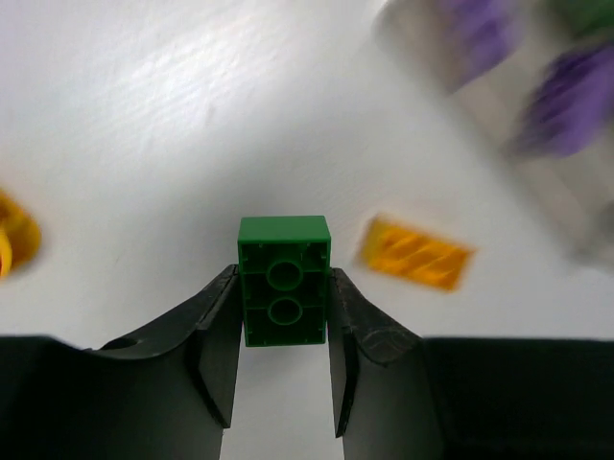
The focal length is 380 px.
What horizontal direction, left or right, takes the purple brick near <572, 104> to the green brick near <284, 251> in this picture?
Left.
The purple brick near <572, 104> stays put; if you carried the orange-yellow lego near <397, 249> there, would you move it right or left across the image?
Right.
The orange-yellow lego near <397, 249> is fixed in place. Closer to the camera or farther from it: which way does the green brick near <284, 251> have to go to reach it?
Farther.
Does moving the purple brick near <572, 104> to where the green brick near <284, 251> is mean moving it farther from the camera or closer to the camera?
Closer.
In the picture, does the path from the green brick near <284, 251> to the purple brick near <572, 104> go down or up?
Up.
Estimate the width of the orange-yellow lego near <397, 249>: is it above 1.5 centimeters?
Yes.
